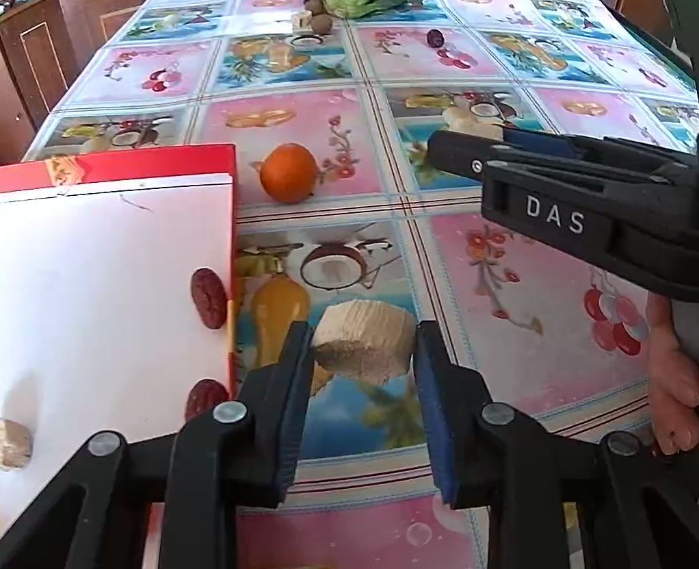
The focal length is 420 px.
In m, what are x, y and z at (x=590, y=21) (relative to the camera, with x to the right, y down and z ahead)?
(0.379, -0.396, 0.480)

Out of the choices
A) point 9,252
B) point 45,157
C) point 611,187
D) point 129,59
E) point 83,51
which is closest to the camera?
point 611,187

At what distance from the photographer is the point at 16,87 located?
37.43 inches

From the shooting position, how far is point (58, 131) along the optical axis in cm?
27.8

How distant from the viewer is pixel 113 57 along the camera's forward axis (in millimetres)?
361

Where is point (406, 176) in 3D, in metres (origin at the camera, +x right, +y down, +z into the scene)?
(0.036, -0.068, 0.259)

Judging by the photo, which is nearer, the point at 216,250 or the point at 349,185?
the point at 216,250

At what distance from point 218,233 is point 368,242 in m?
0.083

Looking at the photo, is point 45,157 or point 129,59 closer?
point 45,157

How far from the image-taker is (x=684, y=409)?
11.9 cm

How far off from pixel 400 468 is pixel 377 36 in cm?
40.9

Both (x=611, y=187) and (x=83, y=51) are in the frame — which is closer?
(x=611, y=187)

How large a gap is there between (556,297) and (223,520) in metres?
0.199

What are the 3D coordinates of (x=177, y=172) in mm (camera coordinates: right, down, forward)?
(-107, -67, 239)

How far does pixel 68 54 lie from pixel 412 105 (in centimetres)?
139.0

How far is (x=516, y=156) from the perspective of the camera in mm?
136

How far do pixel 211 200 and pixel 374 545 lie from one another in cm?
20.0

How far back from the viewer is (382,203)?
0.245 metres

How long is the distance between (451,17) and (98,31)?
1.228 meters

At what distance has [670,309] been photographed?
0.407ft

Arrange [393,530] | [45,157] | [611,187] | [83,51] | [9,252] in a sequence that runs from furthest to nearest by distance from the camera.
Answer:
[83,51] → [45,157] → [9,252] → [393,530] → [611,187]

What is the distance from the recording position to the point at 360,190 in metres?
0.251

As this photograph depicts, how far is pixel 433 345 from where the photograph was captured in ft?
0.338
